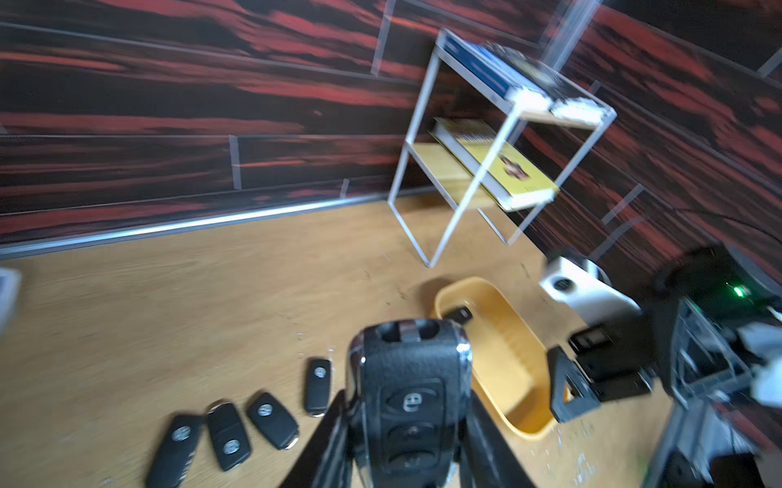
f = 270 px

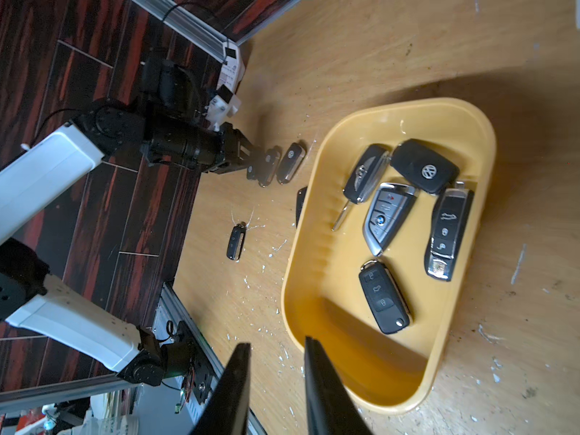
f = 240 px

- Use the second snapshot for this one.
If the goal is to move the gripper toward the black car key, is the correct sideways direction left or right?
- Right
